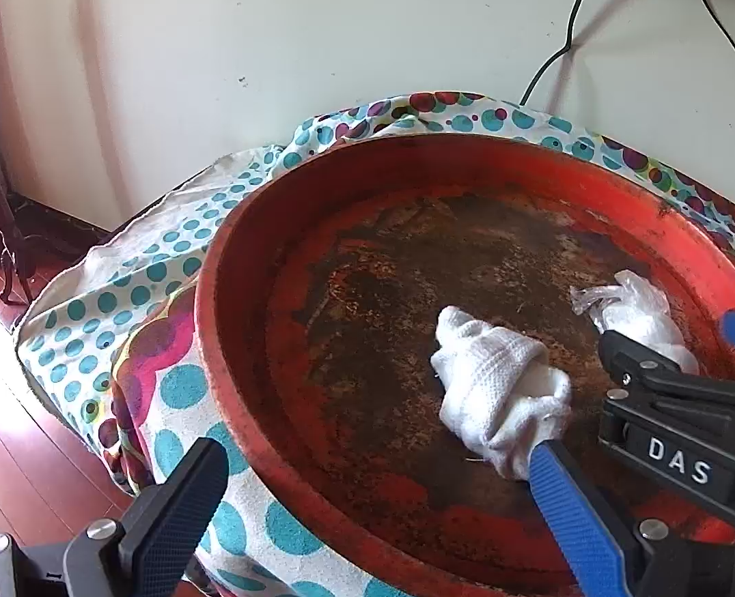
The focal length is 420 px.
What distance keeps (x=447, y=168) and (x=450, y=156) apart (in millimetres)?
10

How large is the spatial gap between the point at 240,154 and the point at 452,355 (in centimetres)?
65.5

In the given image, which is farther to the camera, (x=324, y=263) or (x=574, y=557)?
(x=324, y=263)

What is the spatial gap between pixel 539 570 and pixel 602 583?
0.07m

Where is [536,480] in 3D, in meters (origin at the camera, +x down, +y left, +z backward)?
(0.051, -0.048, -0.104)

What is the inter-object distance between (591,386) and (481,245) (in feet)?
0.39

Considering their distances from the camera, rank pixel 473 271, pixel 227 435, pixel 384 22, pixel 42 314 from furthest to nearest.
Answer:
pixel 384 22 > pixel 42 314 > pixel 473 271 > pixel 227 435

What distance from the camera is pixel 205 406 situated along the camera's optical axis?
0.17 meters

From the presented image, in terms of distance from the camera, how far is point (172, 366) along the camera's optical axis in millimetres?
184

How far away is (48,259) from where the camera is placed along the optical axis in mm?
1170

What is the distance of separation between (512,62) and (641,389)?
0.45 m

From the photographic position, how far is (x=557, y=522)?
0.283 feet

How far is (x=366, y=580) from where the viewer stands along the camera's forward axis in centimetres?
12.0

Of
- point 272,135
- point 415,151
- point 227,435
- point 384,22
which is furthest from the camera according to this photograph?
point 272,135

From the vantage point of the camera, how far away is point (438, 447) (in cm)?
15.9

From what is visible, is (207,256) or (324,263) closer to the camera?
(207,256)

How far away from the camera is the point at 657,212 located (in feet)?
0.86

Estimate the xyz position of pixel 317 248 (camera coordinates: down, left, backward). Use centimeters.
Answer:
(-3.0, 3.0, -25.2)

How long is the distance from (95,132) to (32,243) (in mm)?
409

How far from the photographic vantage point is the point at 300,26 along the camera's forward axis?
20.38 inches

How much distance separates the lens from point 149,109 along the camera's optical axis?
0.76m

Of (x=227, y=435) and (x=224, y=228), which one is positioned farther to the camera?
(x=224, y=228)

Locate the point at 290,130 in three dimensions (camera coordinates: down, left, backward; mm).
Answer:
(-277, 127, -645)
